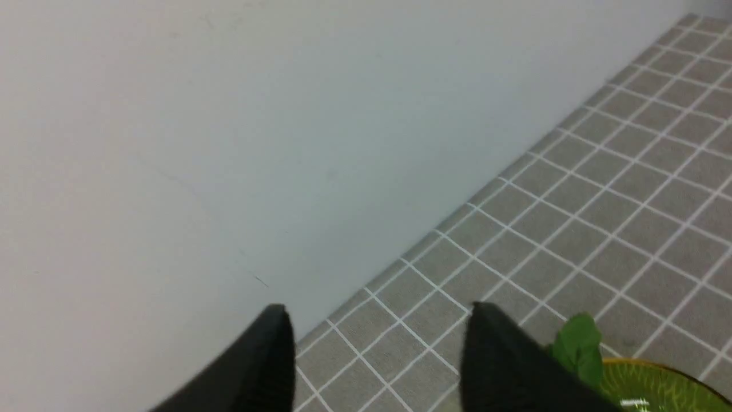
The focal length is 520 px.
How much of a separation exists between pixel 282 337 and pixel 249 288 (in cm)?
31.2

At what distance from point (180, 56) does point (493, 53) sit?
0.27 m

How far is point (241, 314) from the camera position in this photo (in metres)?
0.41

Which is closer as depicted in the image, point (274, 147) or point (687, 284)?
point (274, 147)

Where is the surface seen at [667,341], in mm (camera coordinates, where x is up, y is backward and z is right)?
(-100, -401, 231)

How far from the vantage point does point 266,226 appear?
14.87 inches

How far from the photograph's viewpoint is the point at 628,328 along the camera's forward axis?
1.367 ft

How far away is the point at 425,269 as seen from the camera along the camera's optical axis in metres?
0.51

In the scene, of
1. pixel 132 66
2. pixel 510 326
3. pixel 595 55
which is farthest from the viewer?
pixel 595 55

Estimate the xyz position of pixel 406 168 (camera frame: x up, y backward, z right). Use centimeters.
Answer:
(3.8, -44.3, 3.3)

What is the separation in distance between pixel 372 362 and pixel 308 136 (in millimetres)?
205

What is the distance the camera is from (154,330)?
365 mm

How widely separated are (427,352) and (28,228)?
303 mm

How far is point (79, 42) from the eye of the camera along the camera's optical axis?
248 millimetres

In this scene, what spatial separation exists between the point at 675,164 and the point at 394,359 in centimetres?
35.8

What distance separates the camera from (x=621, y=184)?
21.12 inches

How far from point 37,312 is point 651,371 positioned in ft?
1.31

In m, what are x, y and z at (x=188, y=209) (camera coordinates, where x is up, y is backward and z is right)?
(0.002, -0.330, -0.115)

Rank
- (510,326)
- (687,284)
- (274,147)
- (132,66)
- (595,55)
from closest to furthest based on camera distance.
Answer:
1. (510,326)
2. (132,66)
3. (274,147)
4. (687,284)
5. (595,55)

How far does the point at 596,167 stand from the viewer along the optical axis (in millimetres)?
559

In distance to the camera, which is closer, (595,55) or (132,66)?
(132,66)

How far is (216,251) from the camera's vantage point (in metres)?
0.36

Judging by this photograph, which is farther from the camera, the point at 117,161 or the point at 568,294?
the point at 568,294
